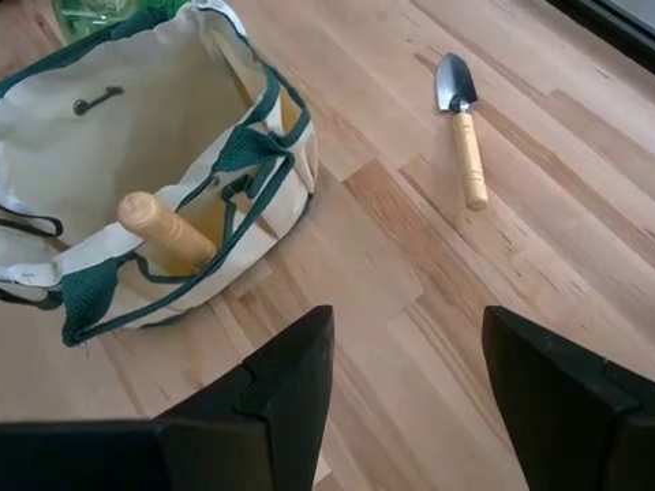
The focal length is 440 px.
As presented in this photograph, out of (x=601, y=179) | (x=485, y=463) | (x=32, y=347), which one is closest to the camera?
(x=485, y=463)

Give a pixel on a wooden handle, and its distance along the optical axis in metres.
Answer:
(169, 233), 0.199 metres

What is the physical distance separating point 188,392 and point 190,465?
0.323 meters

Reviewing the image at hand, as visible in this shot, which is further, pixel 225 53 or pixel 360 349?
pixel 360 349

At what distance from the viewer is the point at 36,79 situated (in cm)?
27.5

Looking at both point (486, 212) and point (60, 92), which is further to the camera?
point (486, 212)

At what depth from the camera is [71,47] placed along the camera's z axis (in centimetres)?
27.6

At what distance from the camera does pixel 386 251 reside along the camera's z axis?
34.7 cm

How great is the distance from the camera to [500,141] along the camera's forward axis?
0.364m

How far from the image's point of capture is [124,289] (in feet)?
0.825

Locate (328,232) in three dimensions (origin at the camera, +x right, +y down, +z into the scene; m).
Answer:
(0.002, -0.011, 0.363)

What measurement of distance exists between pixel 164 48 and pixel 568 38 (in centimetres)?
35.1

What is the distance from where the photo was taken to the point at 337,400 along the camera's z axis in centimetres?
31.2

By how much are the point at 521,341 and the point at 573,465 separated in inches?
0.88

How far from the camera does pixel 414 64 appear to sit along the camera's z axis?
41.3 centimetres

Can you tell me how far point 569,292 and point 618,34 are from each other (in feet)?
0.824

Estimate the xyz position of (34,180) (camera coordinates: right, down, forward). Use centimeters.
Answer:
(-18.5, -4.1, 29.9)

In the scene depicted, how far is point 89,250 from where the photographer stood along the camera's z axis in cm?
24.2
